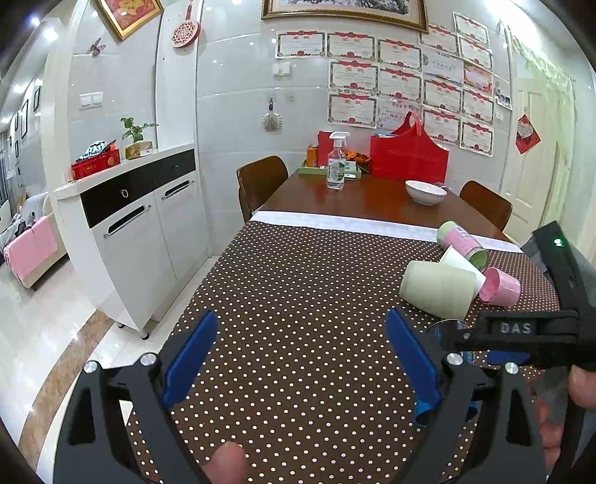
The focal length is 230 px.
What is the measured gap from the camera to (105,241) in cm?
70.8

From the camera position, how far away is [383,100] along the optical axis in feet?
3.38

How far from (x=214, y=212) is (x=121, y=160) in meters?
0.79

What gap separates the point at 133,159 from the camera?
32.33 inches

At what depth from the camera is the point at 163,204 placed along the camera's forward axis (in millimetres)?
1091

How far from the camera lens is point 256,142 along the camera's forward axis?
127.1 cm

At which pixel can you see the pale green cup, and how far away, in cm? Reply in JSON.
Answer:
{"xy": [436, 286], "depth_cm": 26.8}

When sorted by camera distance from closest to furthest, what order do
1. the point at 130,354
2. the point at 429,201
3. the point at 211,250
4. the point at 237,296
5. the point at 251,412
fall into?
the point at 251,412
the point at 237,296
the point at 429,201
the point at 130,354
the point at 211,250

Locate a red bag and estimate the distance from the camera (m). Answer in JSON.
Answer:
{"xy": [408, 156], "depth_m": 0.992}

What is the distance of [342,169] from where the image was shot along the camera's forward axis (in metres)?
0.80

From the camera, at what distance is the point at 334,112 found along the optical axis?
43.95 inches

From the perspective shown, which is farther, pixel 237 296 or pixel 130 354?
pixel 130 354

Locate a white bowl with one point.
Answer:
(425, 191)

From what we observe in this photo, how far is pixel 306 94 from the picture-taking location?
1.08m

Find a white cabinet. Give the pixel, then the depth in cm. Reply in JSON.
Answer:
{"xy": [130, 223], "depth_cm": 85.7}

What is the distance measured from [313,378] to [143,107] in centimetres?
174.8

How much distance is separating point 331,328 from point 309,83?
1282 mm

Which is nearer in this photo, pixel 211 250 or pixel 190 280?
pixel 190 280

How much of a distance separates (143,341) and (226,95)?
1542 mm

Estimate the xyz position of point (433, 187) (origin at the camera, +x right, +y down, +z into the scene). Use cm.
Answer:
(54.4, -24.7, 79.1)

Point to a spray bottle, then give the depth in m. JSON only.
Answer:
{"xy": [337, 164], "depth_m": 0.784}

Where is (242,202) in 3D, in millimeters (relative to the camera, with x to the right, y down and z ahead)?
(-210, -172, 820)
